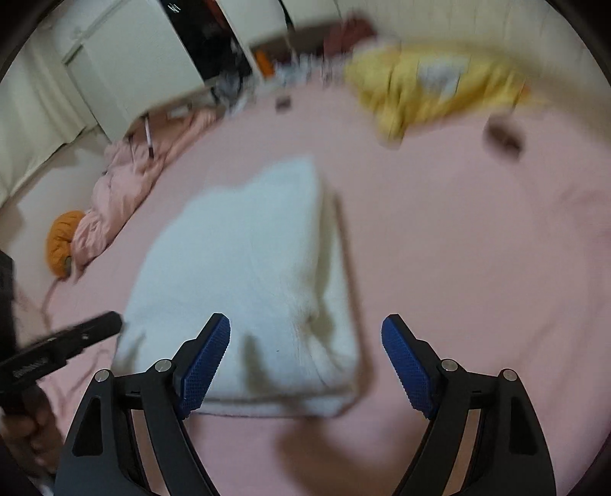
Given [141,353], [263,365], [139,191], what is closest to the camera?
[263,365]

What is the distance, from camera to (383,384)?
0.128 metres

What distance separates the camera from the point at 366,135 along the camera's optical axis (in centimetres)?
36.1

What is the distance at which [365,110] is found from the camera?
0.450 metres

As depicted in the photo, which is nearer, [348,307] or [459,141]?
[348,307]

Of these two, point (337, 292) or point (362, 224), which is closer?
point (337, 292)

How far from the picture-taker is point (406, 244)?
19.2 cm

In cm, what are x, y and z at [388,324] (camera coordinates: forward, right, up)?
(10.5, 4.0, -3.3)

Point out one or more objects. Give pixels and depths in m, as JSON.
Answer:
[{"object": "pink quilt", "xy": [126, 191], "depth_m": 0.628}]

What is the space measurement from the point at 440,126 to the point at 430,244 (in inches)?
10.33

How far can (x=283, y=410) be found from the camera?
12.9 cm

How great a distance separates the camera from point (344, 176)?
0.976 feet

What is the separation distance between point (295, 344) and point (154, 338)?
0.120m

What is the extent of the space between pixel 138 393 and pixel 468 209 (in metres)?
0.268

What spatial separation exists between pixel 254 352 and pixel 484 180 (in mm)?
277

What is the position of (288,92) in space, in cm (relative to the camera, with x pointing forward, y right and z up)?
(98.3, -7.8, 82.9)

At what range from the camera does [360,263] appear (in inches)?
7.85

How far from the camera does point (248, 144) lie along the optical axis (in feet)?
1.869
